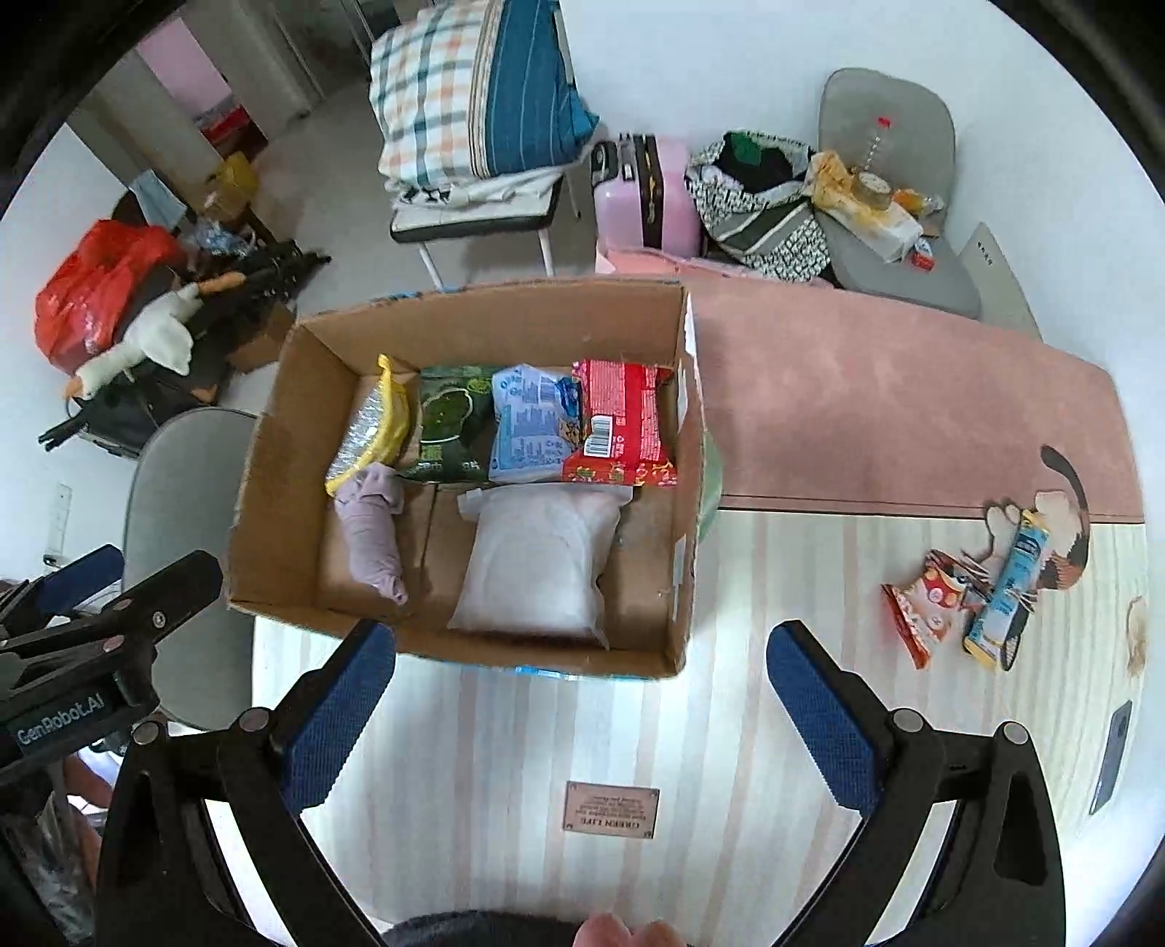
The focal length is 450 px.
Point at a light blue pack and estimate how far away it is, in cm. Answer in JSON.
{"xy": [532, 423], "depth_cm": 34.1}
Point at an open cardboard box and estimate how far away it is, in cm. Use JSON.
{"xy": [277, 467], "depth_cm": 33.0}
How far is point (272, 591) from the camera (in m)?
0.319
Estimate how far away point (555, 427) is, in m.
0.342
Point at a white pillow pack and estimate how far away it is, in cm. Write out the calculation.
Pixel: (536, 558)
Edge pixels: (529, 636), (551, 484)
Span in the image = sqrt((551 - 529)^2 + (636 - 484)^2) = 154 px
True span ≈ 10.9 cm
Distance from the camera = focal length * true span / span in the image = 450 * 10.9 / 154 = 31.9 cm
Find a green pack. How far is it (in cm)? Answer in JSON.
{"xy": [448, 430], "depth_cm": 34.4}
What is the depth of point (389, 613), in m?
0.356
